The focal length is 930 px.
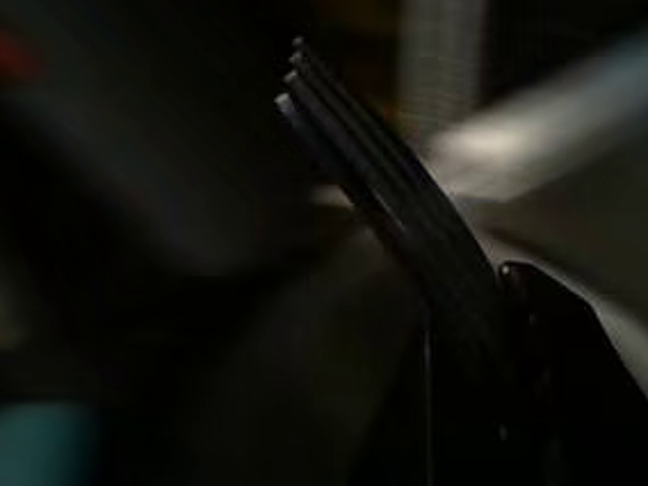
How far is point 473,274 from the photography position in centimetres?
9.0

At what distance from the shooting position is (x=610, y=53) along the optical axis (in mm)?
383

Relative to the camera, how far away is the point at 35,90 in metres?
0.415

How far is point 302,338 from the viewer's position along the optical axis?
446 millimetres

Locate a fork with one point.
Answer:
(377, 181)

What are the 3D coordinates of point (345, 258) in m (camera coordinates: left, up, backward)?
(-0.012, -0.007, -0.454)

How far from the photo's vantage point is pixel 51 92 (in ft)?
1.354

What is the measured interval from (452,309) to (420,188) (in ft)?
0.046

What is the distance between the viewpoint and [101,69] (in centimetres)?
40.1

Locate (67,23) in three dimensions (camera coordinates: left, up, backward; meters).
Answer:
(0.107, 0.093, -0.391)

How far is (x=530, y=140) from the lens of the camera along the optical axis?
40.4 cm

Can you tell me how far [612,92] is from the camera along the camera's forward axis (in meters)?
0.377
